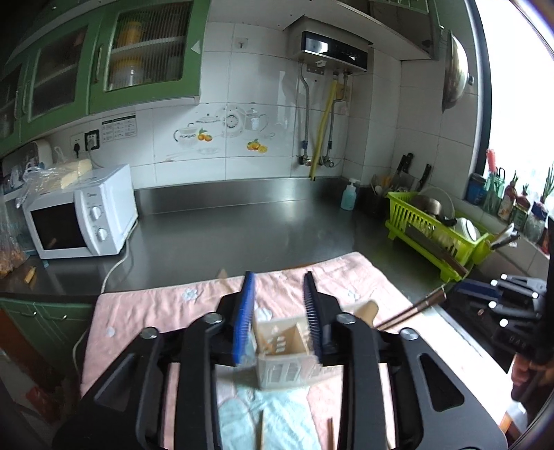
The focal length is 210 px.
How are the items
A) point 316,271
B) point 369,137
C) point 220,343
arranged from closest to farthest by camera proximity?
point 220,343 < point 316,271 < point 369,137

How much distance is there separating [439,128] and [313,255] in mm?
868

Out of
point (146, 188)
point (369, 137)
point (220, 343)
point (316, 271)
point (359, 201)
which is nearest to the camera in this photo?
point (220, 343)

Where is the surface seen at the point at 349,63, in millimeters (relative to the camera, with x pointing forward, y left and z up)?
(705, -310, 704)

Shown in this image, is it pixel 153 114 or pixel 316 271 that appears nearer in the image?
pixel 316 271

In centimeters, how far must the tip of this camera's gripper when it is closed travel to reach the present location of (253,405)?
28.9

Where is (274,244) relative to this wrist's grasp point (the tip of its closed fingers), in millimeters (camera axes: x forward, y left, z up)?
(588, 16, -35)

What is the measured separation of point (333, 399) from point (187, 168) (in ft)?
3.140

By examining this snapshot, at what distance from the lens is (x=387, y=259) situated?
673 millimetres

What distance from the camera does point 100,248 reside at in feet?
1.695

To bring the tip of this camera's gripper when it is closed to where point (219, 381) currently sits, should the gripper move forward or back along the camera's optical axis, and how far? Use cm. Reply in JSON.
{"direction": "forward", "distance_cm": 15.3}

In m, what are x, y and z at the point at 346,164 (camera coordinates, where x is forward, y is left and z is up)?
(1.119, -0.376, 0.330)

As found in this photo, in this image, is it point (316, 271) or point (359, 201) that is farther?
point (359, 201)

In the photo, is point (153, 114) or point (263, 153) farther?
point (263, 153)

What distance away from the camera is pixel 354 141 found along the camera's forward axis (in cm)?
103.2

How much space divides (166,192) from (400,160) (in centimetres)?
120.4

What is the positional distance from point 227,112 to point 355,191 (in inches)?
28.38

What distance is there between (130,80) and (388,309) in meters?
1.036

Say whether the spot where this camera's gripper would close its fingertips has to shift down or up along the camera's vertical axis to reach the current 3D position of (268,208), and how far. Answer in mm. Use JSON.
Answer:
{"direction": "up", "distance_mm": 106}

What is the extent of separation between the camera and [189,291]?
0.473 meters

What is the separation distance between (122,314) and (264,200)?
2.697 ft

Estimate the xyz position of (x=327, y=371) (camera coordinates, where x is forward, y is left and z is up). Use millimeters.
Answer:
(273, -76, -235)

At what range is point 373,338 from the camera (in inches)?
2.63

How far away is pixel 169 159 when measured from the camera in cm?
81.9

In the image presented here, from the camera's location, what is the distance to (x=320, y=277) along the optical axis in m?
0.556

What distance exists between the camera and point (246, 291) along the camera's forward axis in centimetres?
10.4

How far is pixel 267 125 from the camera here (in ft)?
3.000
